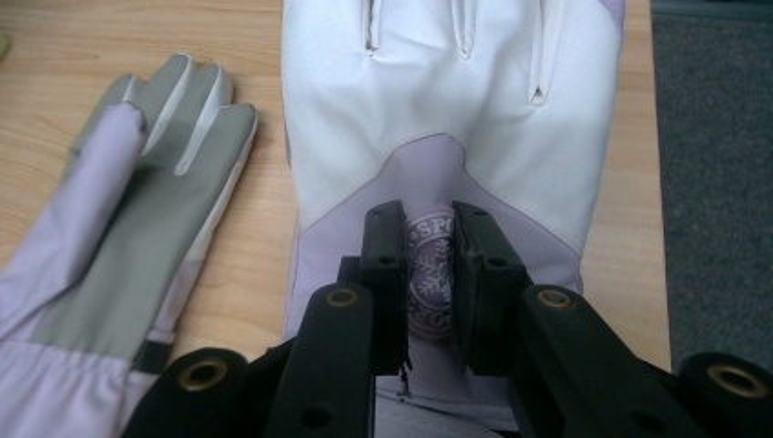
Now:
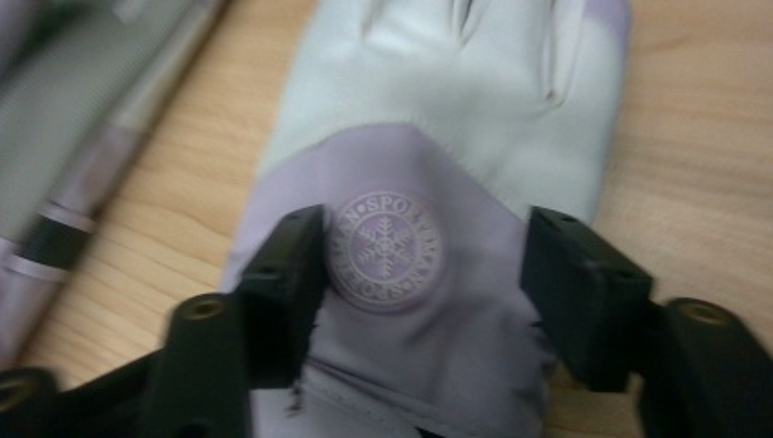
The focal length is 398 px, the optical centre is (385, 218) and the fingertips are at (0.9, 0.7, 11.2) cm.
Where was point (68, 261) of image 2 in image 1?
[159, 368]
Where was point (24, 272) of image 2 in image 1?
[136, 381]
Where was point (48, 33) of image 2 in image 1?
[127, 193]
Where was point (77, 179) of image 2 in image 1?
[165, 304]
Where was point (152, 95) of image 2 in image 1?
[208, 231]
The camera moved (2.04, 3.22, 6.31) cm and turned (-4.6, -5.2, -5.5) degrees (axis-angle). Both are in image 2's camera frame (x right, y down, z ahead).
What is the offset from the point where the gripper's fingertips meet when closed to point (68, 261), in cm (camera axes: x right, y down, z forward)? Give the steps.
Match in image 1: (159, 368)
Lens distortion: small
With the camera's turn undone = (159, 368) rotated by (4.6, 5.2, 5.5) degrees = (198, 308)
Disparity in x = 198 − 68 = 130 px
Pixels from centre = 198 − 385 = -187 px
Depth = (focal length × move right − pixels from centre × move ahead) / disparity = (398 × 2.04 − (-187) × 6.31) / 130 = (811.92 − (-1179.97)) / 130 = 1991.89 / 130 = 15.3 cm
Right of the camera ≈ -12.4 cm
Down from the camera ≈ 1.7 cm
Offset = (right, down, depth) − fingertips = (-12.4, 1.7, 15.3) − (0.9, 0.7, 11.2) = (-13.3, 1.0, 4.1) cm
Between the fingers? no
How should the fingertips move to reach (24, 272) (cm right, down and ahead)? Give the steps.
Match in image 1: (136, 381)
Lens distortion: small
With the camera's turn undone = (136, 381) rotated by (4.6, 5.2, 5.5) degrees = (178, 317)
Disparity in x = 178 − 24 = 154 px
Pixels from centre = 178 − 385 = -207 px
Depth = (focal length × move right − pixels from centre × move ahead) / disparity = (398 × 2.04 − (-207) × 6.31) / 154 = (811.92 − (-1306.17)) / 154 = 2118.09 / 154 = 13.8 cm
Right of the camera ≈ -12.7 cm
Down from the camera ≈ 1.9 cm
Offset = (right, down, depth) − fingertips = (-12.7, 1.9, 13.8) − (0.9, 0.7, 11.2) = (-13.6, 1.2, 2.6) cm
Between the fingers? no
